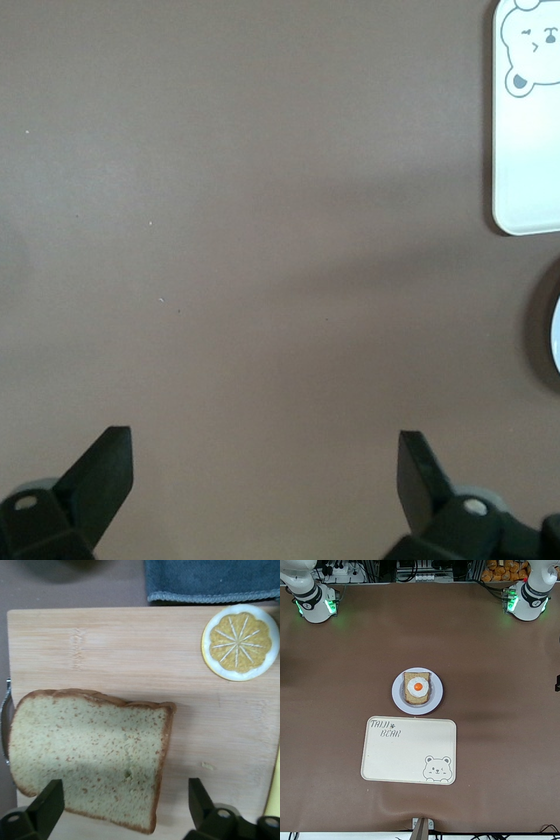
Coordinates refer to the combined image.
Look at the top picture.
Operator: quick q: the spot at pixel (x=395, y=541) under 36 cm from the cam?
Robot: nope
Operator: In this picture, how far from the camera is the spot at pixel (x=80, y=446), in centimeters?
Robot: 53.5 cm, roughly.
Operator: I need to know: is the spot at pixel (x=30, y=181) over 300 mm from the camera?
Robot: yep
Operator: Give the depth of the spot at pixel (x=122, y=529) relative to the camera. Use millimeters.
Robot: Maybe 563 mm.
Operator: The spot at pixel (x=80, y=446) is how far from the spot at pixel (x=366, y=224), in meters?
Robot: 0.424 m or so.
